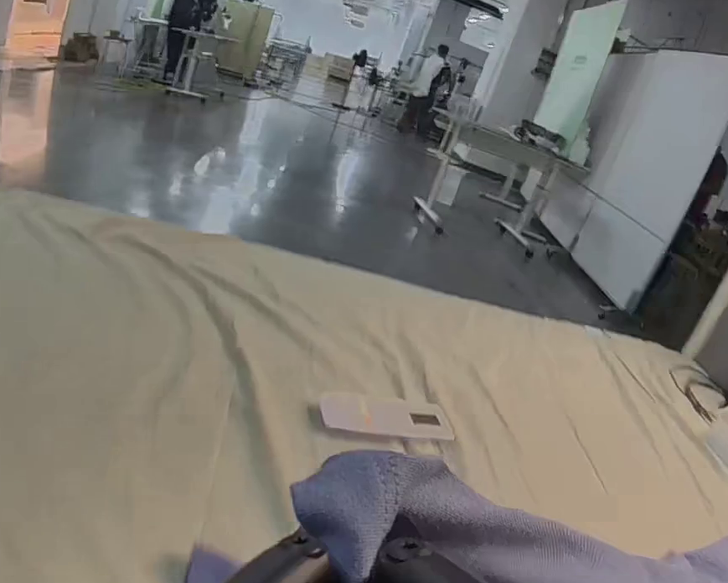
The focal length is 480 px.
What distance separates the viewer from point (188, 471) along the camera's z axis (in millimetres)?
371

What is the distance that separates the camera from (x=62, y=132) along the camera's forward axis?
109.12 inches

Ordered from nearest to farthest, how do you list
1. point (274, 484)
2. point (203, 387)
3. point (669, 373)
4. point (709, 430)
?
point (274, 484) < point (203, 387) < point (709, 430) < point (669, 373)

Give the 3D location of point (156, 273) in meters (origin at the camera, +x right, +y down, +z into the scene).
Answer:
(-0.294, -0.026, 0.634)

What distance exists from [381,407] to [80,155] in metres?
2.76

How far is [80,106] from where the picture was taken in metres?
3.44

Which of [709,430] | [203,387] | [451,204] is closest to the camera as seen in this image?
[203,387]

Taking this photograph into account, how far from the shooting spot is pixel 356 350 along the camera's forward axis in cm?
62.4

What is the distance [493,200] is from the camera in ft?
15.06

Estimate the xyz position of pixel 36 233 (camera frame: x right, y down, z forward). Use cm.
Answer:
(-50.3, -9.3, 62.0)

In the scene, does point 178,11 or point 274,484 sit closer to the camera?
point 274,484

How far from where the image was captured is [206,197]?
8.002 ft

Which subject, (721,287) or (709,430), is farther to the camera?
(721,287)

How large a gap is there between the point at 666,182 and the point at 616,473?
270.3 centimetres

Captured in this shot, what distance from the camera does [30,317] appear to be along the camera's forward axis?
464 mm

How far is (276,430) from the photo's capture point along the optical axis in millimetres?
449

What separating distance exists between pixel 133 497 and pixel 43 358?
0.20 metres

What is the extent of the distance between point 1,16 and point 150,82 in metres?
2.87

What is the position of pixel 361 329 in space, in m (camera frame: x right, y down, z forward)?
(-0.004, 0.054, 0.681)

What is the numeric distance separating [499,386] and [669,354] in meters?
0.66

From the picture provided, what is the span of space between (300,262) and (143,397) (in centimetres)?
43.0

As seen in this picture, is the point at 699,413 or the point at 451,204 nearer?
the point at 699,413

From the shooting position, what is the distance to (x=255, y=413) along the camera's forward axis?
461mm
